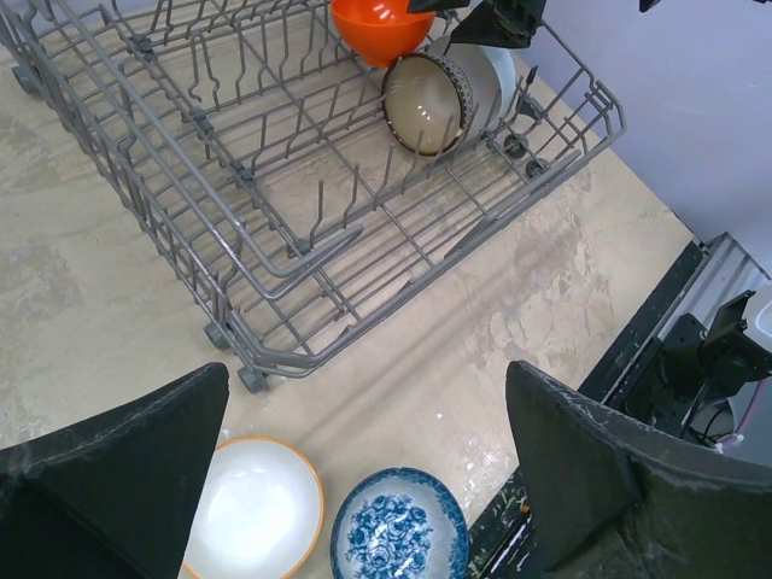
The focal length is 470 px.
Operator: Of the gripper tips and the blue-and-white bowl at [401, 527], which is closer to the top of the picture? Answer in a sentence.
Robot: The gripper tips are nearer the top of the picture than the blue-and-white bowl at [401, 527].
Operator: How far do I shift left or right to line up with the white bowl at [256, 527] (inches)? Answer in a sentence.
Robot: In the left-right direction, the white bowl at [256, 527] is displaced from the claw by 4.2 in left.
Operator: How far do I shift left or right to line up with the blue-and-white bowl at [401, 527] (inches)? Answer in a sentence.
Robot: In the left-right direction, the blue-and-white bowl at [401, 527] is displaced from the claw by 0.7 in right.
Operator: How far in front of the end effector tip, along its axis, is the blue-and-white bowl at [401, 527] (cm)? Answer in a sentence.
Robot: The approach-axis offset between the TCP and the blue-and-white bowl at [401, 527] is 4.8 cm.
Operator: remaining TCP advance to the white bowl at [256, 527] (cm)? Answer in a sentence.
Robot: The axial distance from the jaws to the white bowl at [256, 527] is 3.8 cm.
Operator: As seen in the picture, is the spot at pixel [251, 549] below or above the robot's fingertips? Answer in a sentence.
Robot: In the picture, the spot at pixel [251, 549] is below the robot's fingertips.
